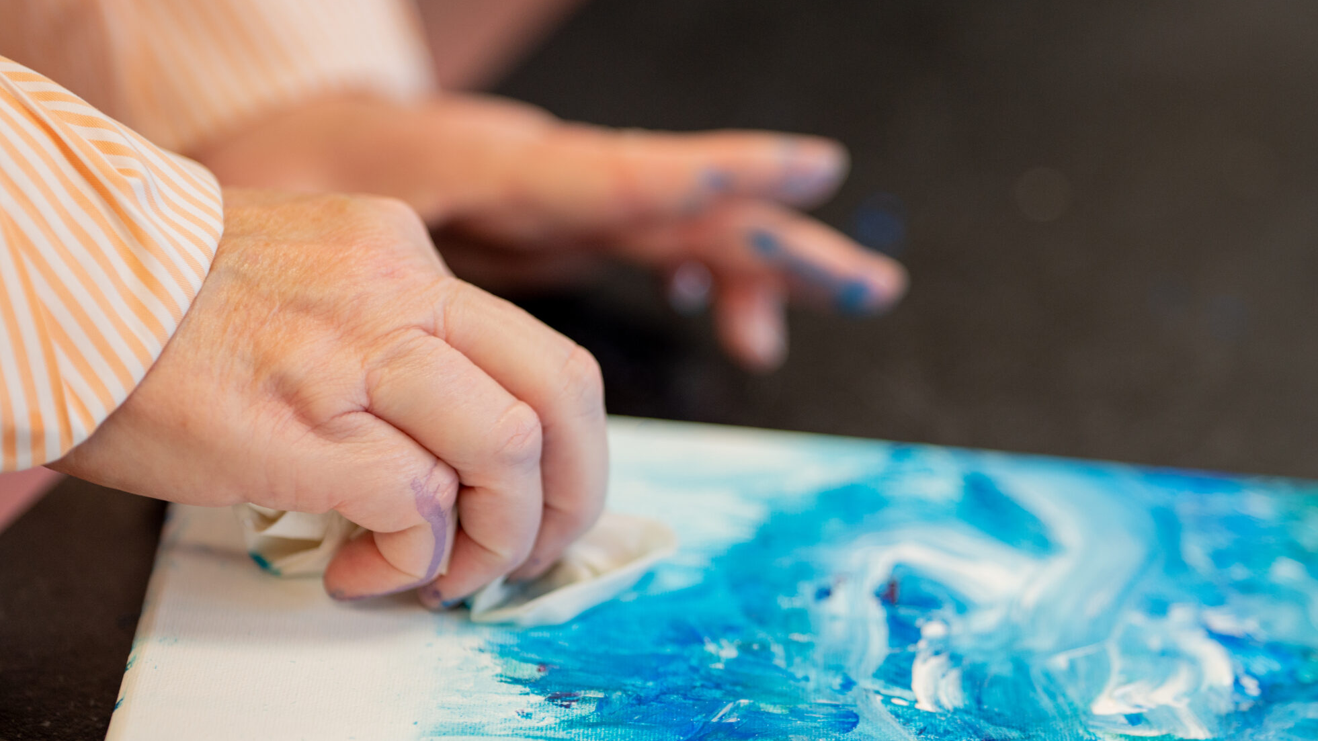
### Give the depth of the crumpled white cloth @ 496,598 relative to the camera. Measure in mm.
450 mm.

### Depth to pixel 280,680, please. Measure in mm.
420 mm.

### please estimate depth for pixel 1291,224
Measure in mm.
667 mm.

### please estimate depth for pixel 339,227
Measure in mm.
426 mm.

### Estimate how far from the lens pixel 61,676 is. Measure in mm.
439 mm.

